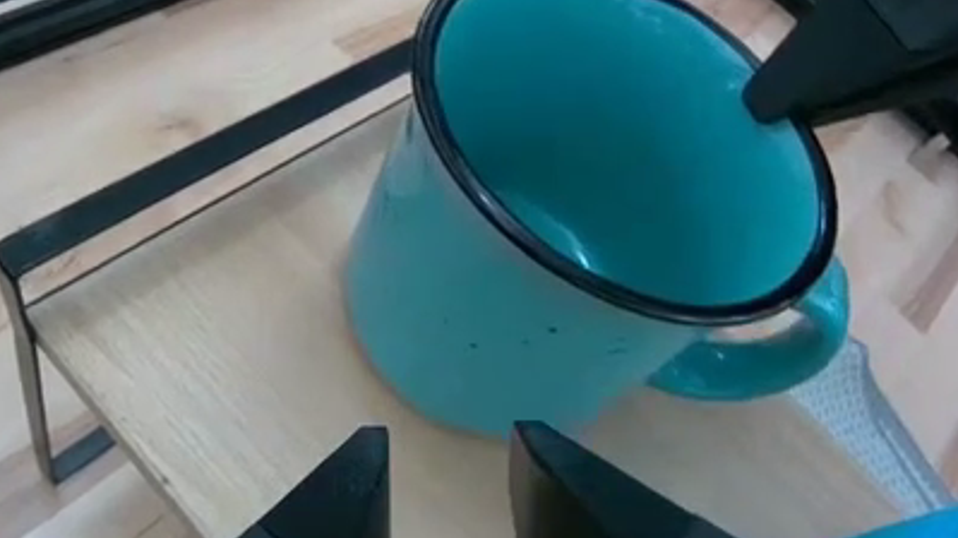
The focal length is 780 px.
Measure the sideways offset of the handle from the jaws. No need to be exact.
Right 0.09 m.

What's the distance from the claw tips to the blue mug at (599, 219)? No need to be exact.
0.16 m.

how far forward along the gripper's pointing direction is the handle relative to the finger tips
No need to be exact.
0.11 m.

